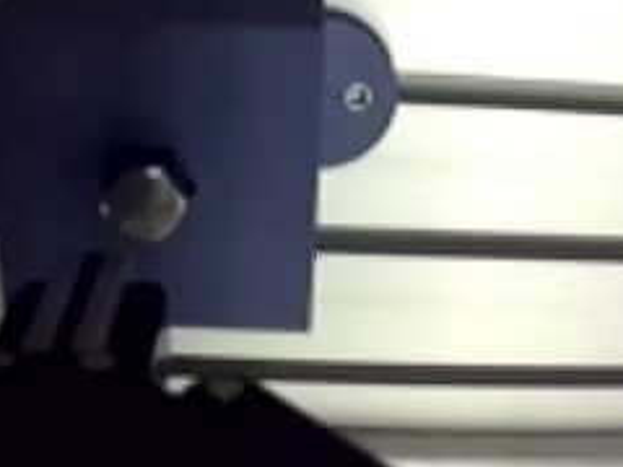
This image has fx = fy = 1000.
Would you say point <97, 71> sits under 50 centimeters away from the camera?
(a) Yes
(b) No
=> (a) Yes
